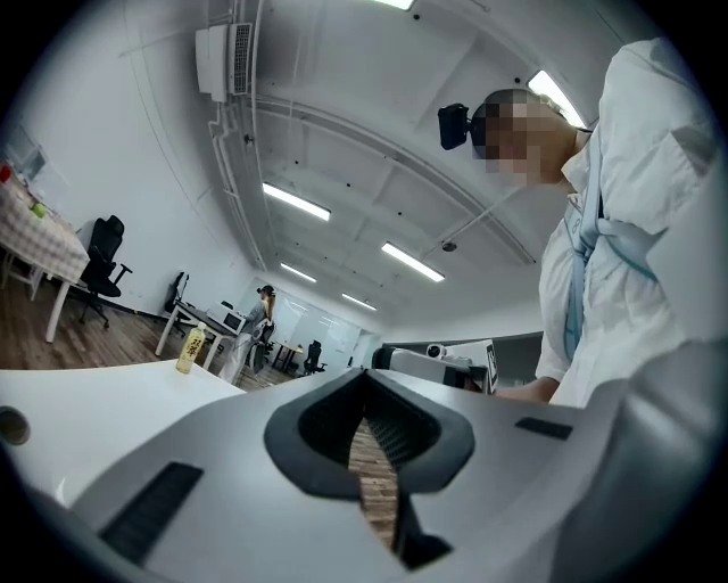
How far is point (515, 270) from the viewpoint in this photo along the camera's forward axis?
258.6 centimetres

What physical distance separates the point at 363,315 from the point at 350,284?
116.9cm

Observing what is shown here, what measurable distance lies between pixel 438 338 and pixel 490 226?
2782mm

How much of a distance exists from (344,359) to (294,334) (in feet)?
5.669

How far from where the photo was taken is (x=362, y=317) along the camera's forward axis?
5.707 meters

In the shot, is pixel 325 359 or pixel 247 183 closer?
pixel 247 183

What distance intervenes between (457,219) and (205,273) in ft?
17.441

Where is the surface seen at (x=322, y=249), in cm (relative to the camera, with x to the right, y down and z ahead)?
(-120.7, -115.9, 497.8)

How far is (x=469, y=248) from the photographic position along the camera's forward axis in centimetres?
295.0

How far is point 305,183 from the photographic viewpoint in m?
2.939

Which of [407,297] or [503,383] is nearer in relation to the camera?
[503,383]

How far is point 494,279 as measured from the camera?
302.8 cm

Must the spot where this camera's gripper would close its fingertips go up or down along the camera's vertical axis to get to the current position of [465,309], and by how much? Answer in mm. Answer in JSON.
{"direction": "down", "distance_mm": 405}

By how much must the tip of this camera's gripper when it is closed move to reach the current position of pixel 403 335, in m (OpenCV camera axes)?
(1.266, 1.425, 5.141)

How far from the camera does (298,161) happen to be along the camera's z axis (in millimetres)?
2493

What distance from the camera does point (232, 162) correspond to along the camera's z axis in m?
2.157

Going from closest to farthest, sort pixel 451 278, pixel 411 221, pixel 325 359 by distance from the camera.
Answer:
pixel 411 221, pixel 451 278, pixel 325 359

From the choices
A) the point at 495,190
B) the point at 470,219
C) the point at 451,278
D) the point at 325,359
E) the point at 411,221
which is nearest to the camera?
the point at 495,190

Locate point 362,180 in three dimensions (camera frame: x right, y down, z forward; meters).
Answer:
(-0.011, -1.776, 2.543)

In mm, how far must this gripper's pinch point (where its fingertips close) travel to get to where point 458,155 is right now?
2395

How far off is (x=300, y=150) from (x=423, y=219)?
7.872 ft

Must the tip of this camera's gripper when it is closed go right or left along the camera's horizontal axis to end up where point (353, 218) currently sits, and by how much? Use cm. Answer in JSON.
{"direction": "left", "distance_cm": 21.0}

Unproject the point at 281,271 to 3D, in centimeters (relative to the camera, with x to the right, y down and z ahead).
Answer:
(-271.4, -57.2, 539.7)

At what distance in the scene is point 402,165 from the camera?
6.230 feet

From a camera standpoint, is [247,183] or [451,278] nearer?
[247,183]

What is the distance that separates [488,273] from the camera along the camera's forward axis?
322.5cm

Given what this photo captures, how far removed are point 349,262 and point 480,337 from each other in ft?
12.693
